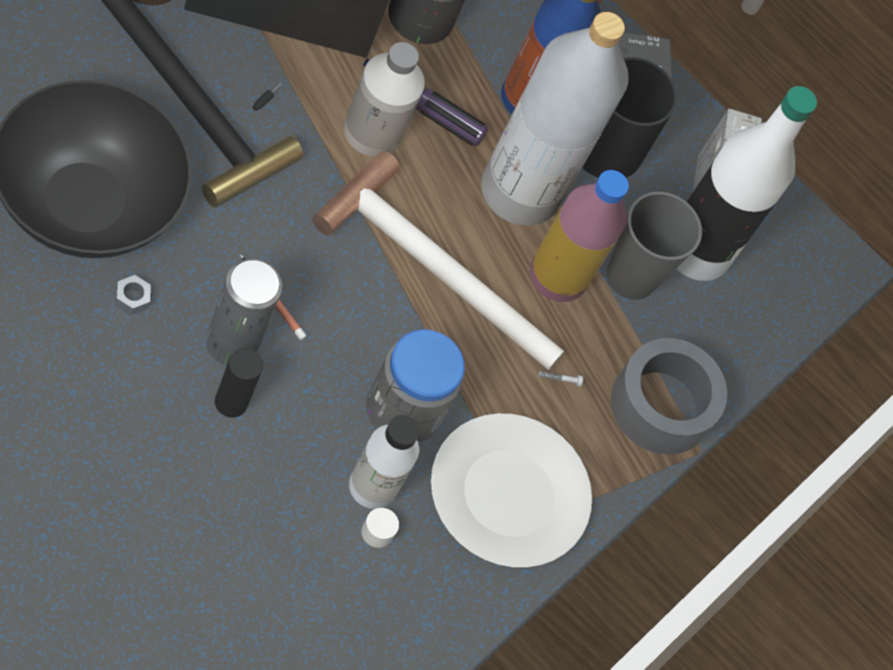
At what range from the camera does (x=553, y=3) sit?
2.436 m

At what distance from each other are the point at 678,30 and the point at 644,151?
1.241 m

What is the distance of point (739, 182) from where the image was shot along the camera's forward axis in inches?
93.36

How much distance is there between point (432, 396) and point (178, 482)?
25.7cm

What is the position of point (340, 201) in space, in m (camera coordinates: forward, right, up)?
(2.439, -0.108, 0.136)

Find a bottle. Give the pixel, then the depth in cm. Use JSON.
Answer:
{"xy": [385, 100], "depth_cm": 241.3}

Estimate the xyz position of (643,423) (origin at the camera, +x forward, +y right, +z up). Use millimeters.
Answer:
(2391, 196, -88)

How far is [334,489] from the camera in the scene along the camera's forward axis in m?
2.324

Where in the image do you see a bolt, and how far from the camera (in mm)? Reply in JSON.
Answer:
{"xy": [562, 378], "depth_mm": 2430}

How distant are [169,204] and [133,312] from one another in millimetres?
116

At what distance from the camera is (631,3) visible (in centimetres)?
372.9

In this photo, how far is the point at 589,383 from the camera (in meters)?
2.444

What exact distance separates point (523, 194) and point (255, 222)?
0.275 metres

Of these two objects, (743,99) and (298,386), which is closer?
(298,386)

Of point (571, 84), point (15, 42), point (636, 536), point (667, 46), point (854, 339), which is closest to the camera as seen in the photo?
point (571, 84)

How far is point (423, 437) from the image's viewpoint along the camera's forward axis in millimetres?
2355

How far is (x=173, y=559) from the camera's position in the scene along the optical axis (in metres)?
2.252

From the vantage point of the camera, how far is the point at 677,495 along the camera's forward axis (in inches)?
132.24

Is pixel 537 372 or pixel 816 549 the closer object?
pixel 537 372
